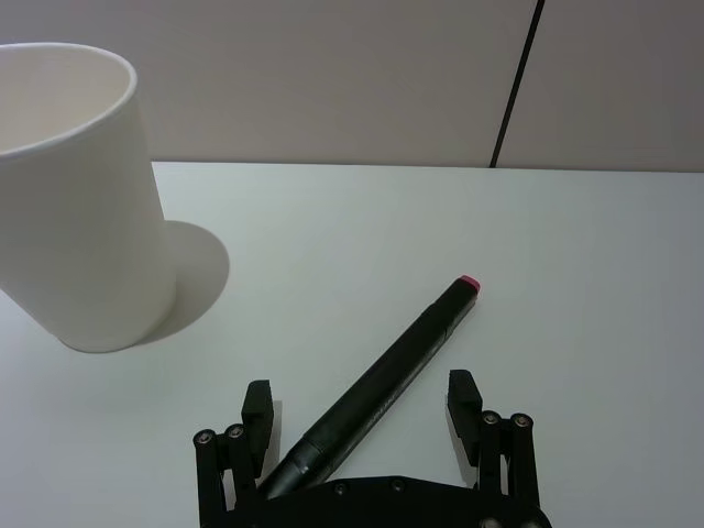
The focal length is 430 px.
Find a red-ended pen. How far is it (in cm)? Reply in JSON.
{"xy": [326, 444], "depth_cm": 16.7}
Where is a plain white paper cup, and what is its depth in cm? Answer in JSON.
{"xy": [86, 257], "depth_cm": 16.5}
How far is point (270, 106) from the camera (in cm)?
29.3
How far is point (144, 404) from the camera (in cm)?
19.8
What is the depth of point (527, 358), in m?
0.221
